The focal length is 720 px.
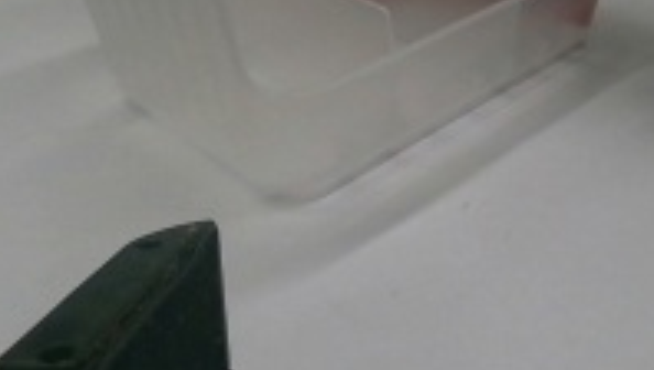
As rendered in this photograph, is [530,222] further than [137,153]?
No

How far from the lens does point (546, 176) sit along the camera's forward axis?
28.3 centimetres

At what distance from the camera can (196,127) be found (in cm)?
29.3

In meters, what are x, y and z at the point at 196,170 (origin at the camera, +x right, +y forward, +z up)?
(-0.051, 0.296, 0.006)

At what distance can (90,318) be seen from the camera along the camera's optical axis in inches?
2.93

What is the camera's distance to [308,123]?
0.824 ft

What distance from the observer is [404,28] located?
1.173 feet

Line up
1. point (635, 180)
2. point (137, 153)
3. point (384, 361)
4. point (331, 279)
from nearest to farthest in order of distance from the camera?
point (384, 361) → point (331, 279) → point (635, 180) → point (137, 153)

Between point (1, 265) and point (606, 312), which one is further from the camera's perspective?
point (1, 265)

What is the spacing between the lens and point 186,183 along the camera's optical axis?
0.947 feet

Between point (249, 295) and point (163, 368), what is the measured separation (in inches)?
6.29

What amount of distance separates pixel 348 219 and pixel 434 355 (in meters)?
0.070

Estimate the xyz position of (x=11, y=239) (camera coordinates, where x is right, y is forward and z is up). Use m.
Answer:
(-0.110, 0.267, -0.020)

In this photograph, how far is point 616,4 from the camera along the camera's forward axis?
1.361 ft

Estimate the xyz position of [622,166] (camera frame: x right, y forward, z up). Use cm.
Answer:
(12.3, 28.6, 0.8)

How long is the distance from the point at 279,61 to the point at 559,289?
164mm

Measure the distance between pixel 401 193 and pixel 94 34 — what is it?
208 millimetres

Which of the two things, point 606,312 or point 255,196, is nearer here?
point 606,312

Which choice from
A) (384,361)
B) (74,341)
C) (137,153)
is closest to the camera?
(74,341)

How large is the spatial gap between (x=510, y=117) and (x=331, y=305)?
13.7 cm

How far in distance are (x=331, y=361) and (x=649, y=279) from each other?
0.113 m

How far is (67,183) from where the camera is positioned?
0.292 metres

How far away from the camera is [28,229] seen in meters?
0.271
